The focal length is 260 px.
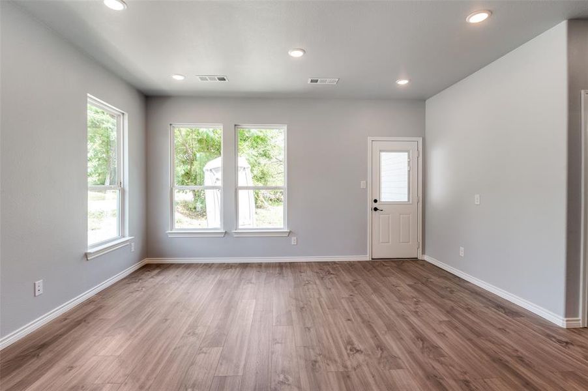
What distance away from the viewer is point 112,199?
349 centimetres

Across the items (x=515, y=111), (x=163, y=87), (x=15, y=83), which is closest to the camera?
(x=15, y=83)

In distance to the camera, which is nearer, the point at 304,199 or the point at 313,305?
the point at 313,305

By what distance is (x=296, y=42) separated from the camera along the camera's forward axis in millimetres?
2602

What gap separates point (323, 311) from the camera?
8.53 feet

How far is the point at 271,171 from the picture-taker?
4375 millimetres

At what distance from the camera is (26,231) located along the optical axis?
2184 millimetres

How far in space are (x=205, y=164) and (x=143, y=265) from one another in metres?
1.86

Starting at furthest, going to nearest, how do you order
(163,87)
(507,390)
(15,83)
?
1. (163,87)
2. (15,83)
3. (507,390)

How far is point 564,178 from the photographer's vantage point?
2297mm

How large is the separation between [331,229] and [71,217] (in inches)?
132

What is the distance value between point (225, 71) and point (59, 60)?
159cm

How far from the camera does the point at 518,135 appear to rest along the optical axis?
2729 millimetres

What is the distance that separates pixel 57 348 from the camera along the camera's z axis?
1.99m

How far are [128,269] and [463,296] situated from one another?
4308mm

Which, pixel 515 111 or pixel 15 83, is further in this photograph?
pixel 515 111

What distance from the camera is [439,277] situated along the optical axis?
3555 mm

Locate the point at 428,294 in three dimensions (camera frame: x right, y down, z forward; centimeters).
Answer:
(153, 113, 299)

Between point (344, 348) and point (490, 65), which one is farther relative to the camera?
point (490, 65)

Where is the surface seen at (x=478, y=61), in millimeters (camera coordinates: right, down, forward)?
(2112, -1536, 3021)

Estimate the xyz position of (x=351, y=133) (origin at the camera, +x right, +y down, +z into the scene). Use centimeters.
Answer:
(95, -102, 437)

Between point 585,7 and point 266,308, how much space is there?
3770mm

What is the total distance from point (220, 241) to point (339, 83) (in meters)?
3.00
